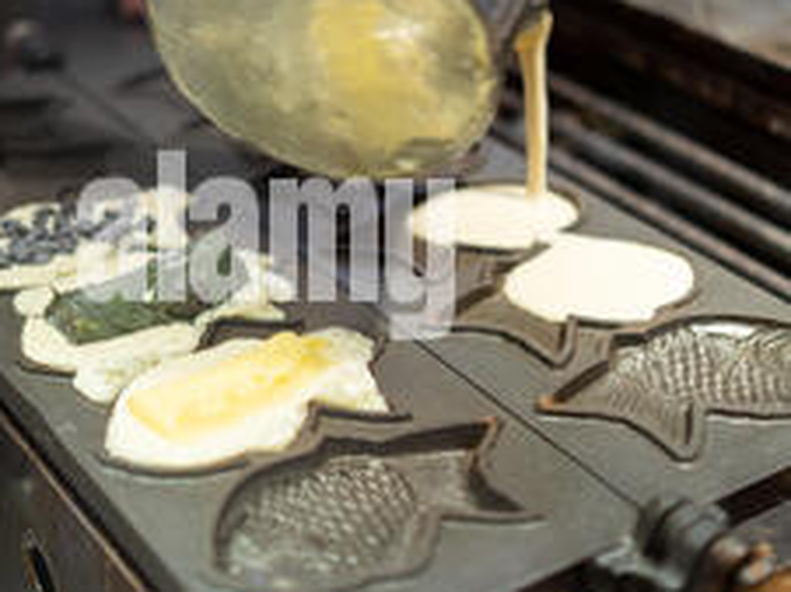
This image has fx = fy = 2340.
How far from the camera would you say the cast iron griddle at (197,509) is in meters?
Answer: Around 1.065 m.
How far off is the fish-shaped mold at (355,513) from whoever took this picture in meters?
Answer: The camera is 1.077 m from the fish-shaped mold at (355,513).
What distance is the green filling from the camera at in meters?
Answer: About 1.232 m.
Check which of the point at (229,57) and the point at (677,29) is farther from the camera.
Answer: My answer is the point at (677,29).
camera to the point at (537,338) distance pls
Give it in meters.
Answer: Its depth is about 1.186 m.
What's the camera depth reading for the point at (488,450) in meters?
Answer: Somewhere near 1.101 m.
